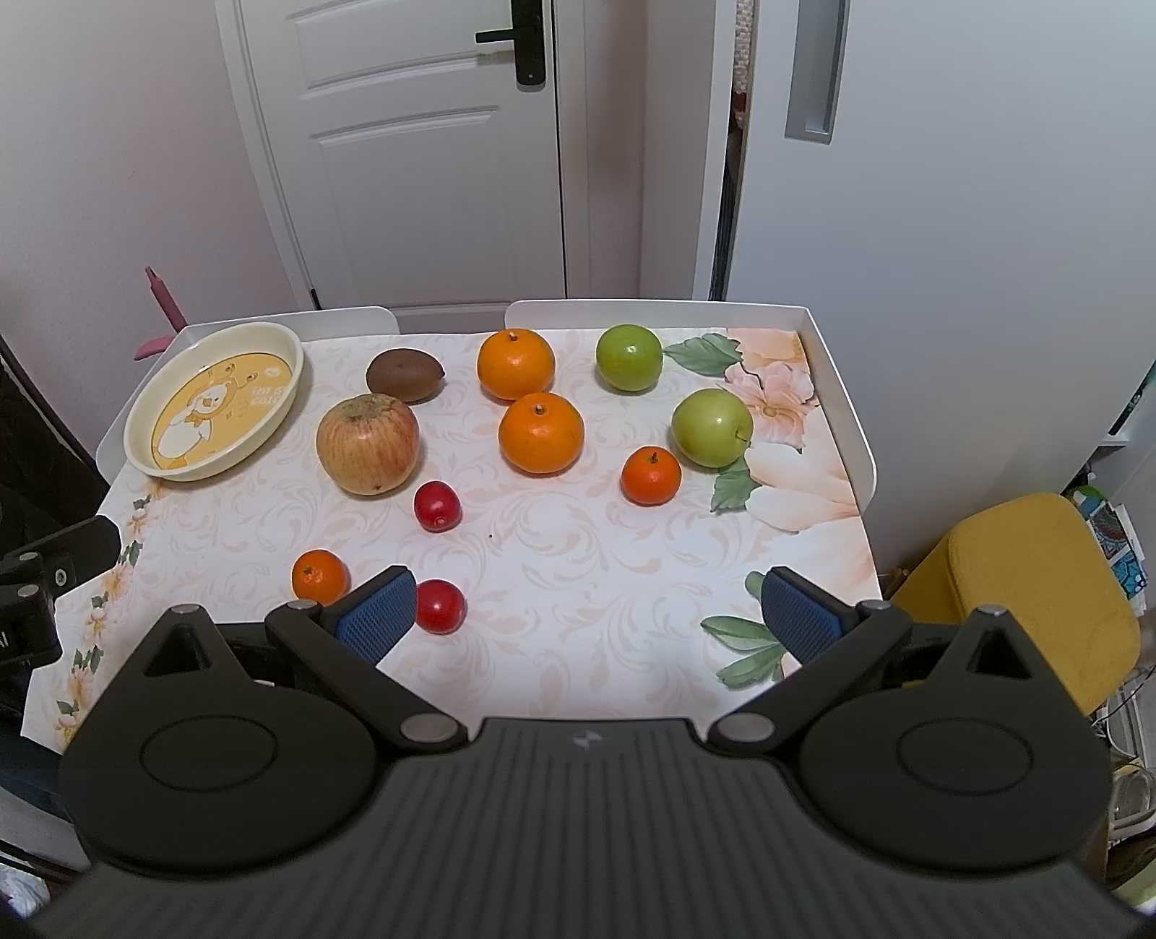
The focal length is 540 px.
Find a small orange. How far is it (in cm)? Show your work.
Location: (649, 477)
Edge pixels: (645, 506), (658, 446)
Apparent size = sqrt((658 - 645)^2 + (506 - 446)^2) = 61 px
True size: about 4.0 cm
Depth = focal length * true size / apparent size = 540 * 4.0 / 61 = 35.4 cm
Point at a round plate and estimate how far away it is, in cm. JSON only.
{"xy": [210, 401], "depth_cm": 42.5}
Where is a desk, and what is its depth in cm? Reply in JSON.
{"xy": [578, 548], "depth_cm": 33.3}
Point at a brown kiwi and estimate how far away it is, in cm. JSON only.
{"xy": [404, 375], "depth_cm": 40.6}
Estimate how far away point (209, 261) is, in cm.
98.6
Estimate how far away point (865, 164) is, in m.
0.398
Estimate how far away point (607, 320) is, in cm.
46.3
